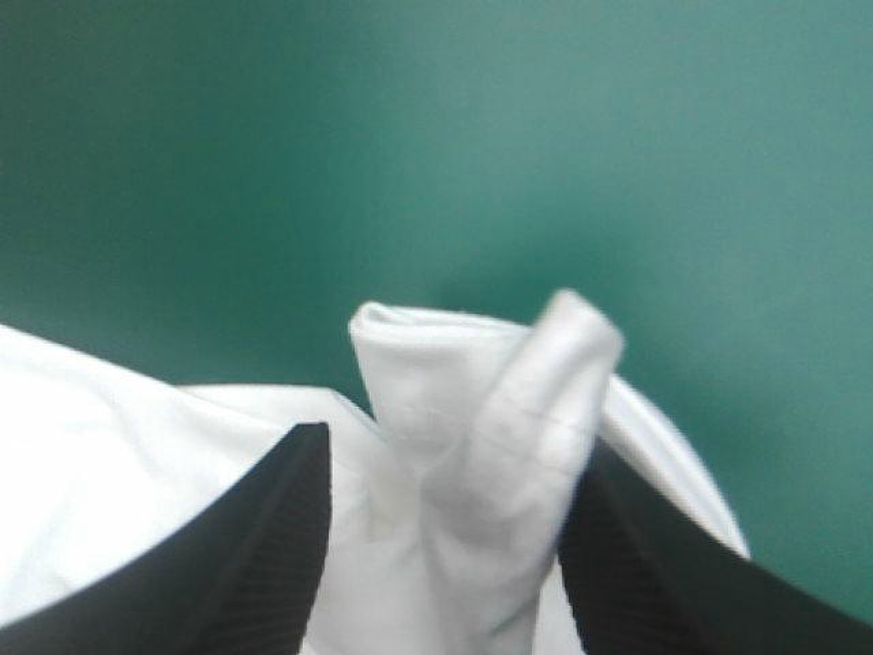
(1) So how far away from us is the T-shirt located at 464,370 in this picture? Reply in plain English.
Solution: Around 13 centimeters.
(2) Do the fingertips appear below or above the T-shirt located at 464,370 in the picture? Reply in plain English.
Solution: The fingertips appear below the T-shirt located at 464,370 in the picture.
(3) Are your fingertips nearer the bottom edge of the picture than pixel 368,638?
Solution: No.
